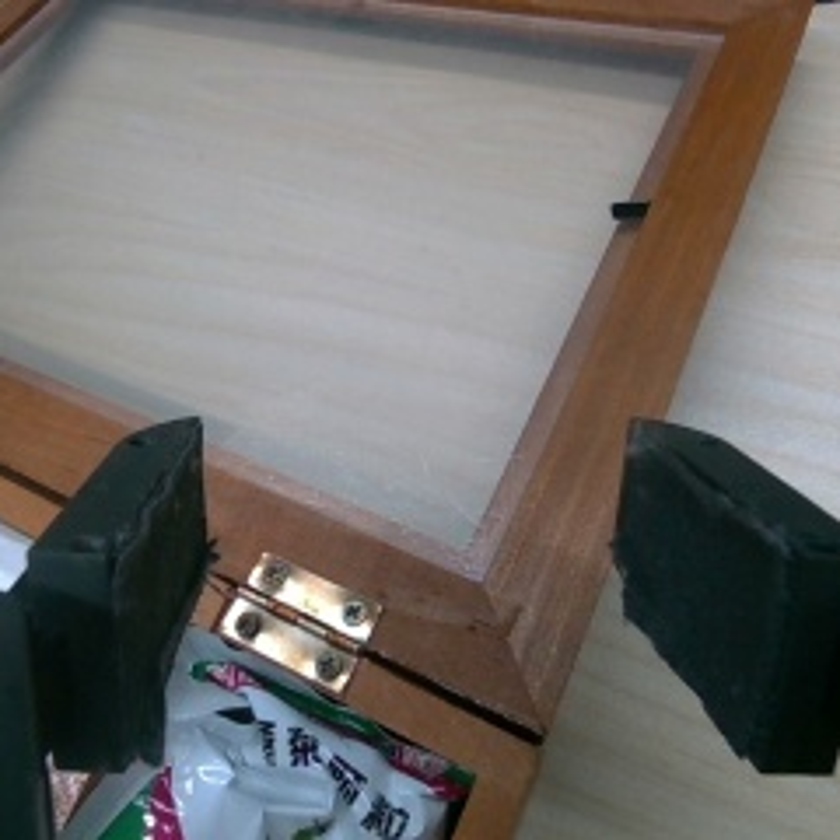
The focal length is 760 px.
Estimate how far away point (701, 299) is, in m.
0.147
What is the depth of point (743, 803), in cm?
14.4
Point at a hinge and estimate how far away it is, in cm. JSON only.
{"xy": [299, 617], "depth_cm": 12.6}
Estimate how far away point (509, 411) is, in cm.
18.6
